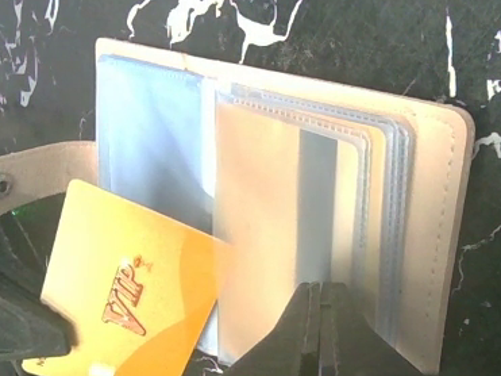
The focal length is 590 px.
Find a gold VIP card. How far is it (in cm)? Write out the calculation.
Location: (133, 283)
Opposite edges: (46, 274), (206, 320)
Apparent span = √((206 − 46)² + (320 − 274)²) = 166 px
Actual span ≈ 5.4 cm
Depth = focal length × actual span / apparent span = 590 × 5.4 / 166 = 19.2 cm
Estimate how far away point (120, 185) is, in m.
0.220
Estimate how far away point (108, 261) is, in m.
0.188
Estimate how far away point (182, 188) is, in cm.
19.7
